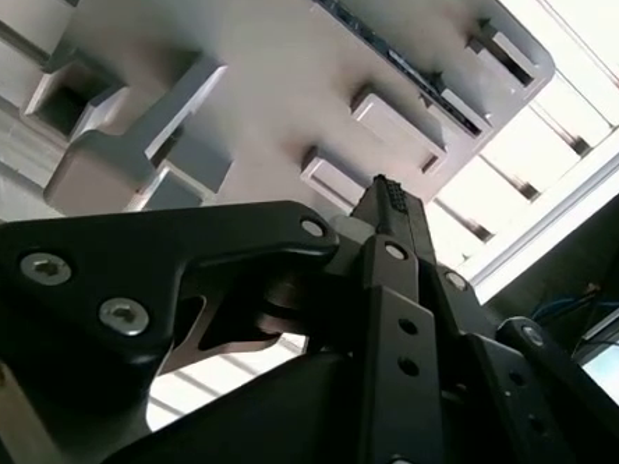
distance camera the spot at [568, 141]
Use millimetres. 319 millimetres
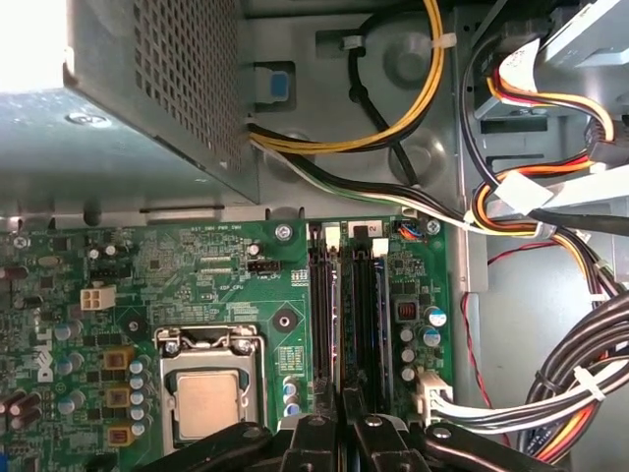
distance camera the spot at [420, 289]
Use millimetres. 188 millimetres
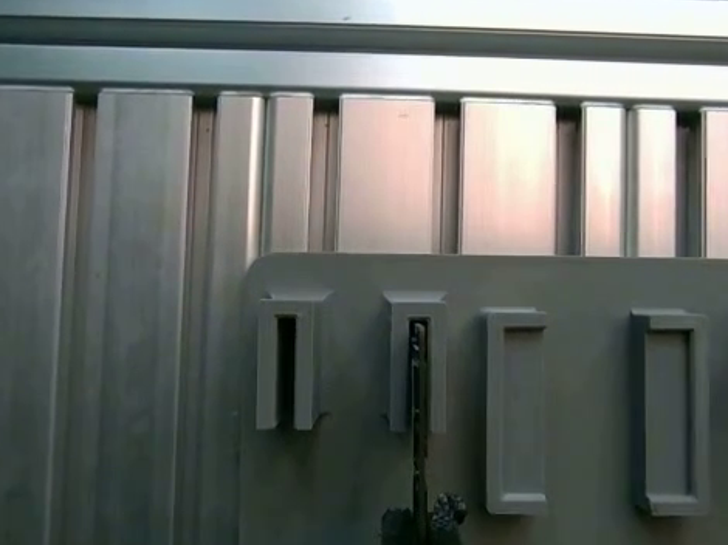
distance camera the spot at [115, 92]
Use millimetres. 200 millimetres
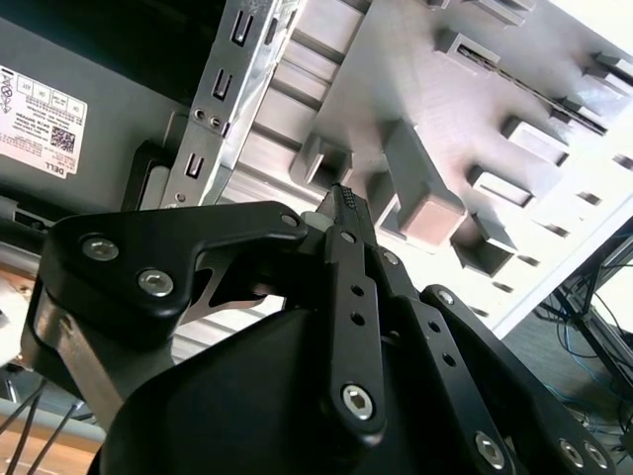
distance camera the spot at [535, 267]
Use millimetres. 403 millimetres
